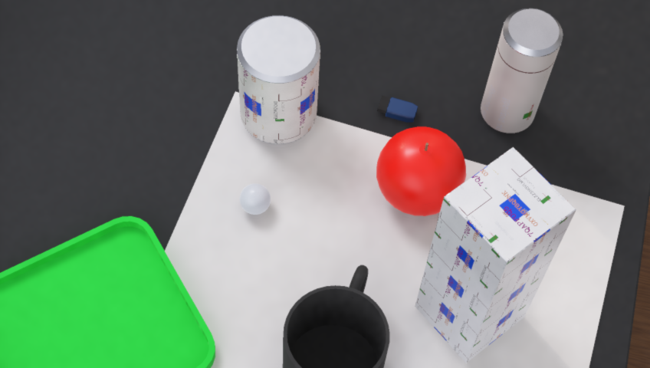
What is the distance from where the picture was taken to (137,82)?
3.656ft

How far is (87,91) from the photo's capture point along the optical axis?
1107 mm

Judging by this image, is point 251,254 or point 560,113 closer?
point 251,254

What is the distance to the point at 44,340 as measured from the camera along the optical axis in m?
0.974

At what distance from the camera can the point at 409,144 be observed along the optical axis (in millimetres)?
1003

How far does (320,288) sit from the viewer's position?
923 mm

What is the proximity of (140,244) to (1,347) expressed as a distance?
0.149m

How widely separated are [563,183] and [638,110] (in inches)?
4.68

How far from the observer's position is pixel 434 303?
963 mm

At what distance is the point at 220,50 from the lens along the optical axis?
3.731 feet

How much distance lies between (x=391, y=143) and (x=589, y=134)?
0.714ft

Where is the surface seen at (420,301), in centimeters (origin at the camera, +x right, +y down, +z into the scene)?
(8.3, 10.2, 98.7)

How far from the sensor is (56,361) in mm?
965

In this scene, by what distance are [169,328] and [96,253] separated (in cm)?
10.0

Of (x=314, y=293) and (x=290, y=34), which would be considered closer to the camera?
(x=314, y=293)

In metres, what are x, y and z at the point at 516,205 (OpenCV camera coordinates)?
(0.140, 0.015, 0.829)

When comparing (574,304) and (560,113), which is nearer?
(574,304)
